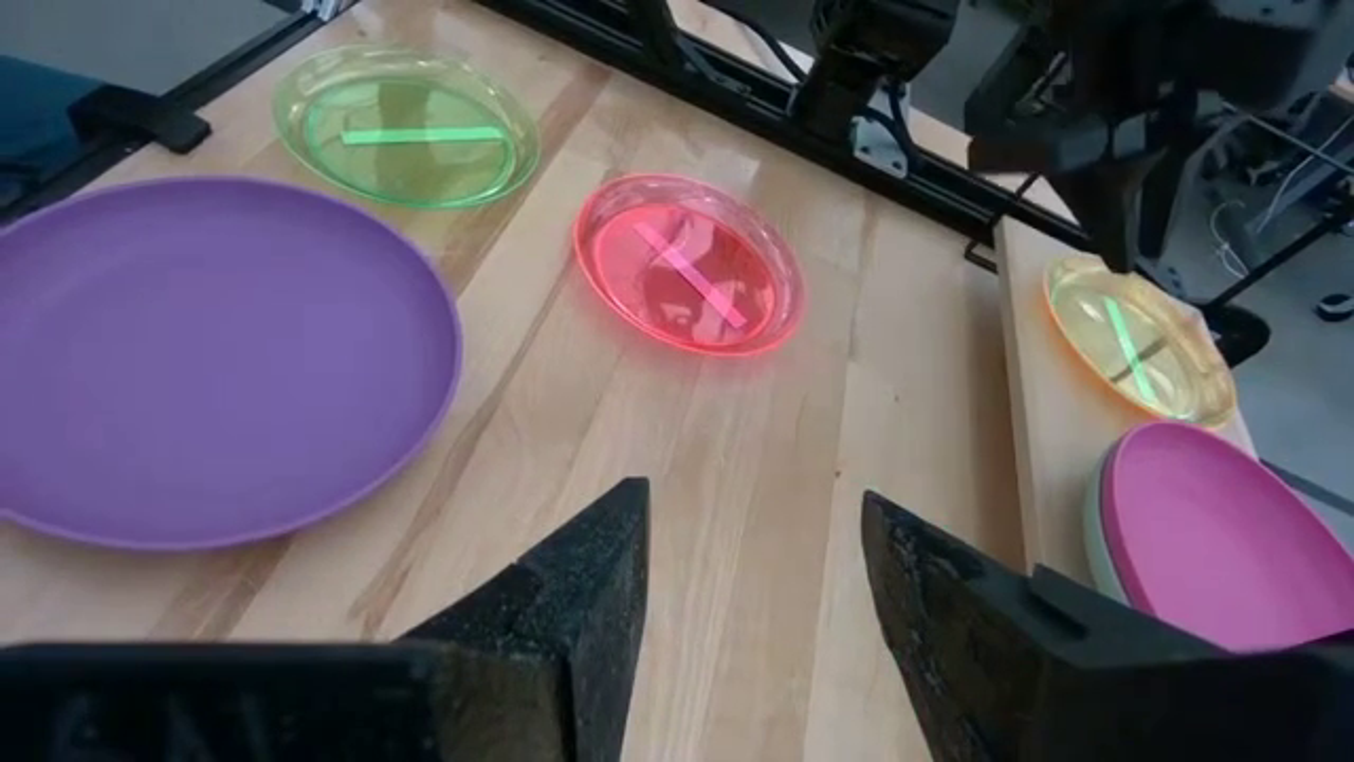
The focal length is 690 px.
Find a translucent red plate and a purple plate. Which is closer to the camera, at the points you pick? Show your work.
Translucent red plate: pixel (684, 261), depth ≈ 44.8 cm
Purple plate: pixel (233, 329), depth ≈ 31.4 cm
Depths: 31.4 < 44.8
Closer: purple plate
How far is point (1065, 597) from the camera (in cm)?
6.6
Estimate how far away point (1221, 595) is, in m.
0.346
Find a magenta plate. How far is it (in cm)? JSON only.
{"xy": [1234, 564], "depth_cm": 36.4}
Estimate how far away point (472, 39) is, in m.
0.519
